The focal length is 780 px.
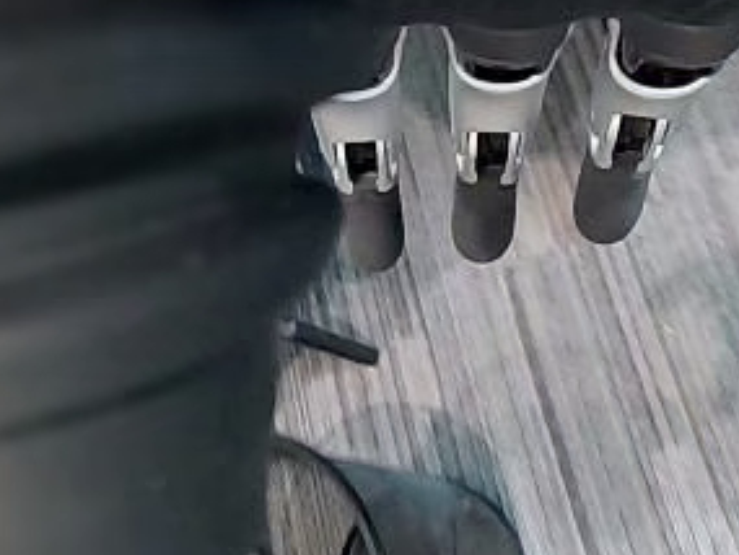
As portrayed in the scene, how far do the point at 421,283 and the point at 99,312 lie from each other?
2.268 ft

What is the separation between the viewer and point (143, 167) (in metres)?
0.050

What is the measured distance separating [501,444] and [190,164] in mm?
644

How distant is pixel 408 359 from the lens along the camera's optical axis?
736 mm

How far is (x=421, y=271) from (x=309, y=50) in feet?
2.259

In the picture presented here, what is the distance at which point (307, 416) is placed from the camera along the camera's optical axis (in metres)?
0.794

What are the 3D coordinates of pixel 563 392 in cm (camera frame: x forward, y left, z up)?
(64.2, -16.2, -9.7)

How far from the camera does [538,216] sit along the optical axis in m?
0.682

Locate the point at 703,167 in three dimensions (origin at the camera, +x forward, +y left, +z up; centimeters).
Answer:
(61.0, -26.8, 8.8)

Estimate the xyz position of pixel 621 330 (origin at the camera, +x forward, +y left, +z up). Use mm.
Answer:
(625, -205, -44)

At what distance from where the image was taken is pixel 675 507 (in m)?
0.581

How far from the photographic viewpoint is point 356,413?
75.9 cm

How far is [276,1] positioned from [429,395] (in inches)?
26.72

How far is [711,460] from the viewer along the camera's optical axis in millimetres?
572

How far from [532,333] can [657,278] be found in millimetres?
114

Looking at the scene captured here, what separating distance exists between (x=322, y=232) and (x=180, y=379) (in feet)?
0.051

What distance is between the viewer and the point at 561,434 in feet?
2.092

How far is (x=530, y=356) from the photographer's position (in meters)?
0.664
